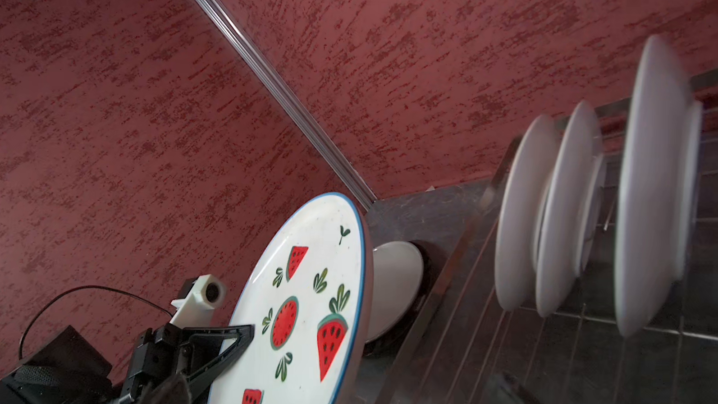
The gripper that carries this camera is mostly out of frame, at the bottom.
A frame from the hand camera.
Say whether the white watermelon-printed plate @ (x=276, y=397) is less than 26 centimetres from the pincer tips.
yes
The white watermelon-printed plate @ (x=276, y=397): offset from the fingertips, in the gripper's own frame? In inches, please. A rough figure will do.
left by 2 inches, down by 4 inches, forward by 3 inches
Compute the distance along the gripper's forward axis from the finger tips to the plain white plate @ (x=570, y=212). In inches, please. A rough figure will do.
~5 inches
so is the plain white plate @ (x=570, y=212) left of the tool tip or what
no
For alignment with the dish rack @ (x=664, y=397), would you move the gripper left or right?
right
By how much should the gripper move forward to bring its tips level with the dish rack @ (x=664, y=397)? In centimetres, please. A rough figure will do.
~9 centimetres
